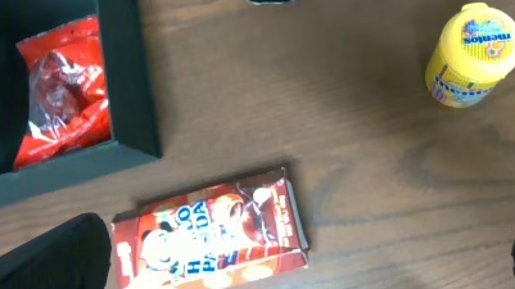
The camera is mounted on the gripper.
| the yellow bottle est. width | 0.055 m |
